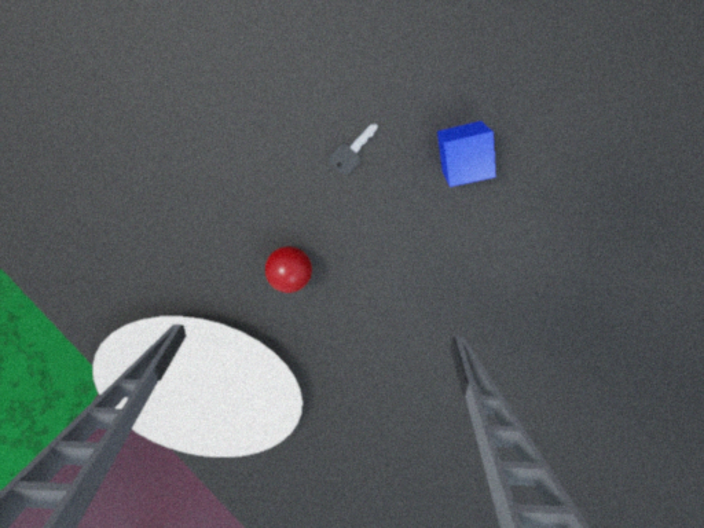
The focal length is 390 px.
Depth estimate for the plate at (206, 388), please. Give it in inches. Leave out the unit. 17.6
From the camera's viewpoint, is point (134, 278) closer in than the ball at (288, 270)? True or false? false
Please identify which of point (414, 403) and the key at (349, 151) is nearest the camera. key at (349, 151)
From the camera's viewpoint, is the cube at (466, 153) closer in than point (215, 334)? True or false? true
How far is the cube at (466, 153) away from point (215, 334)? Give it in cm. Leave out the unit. 28.6
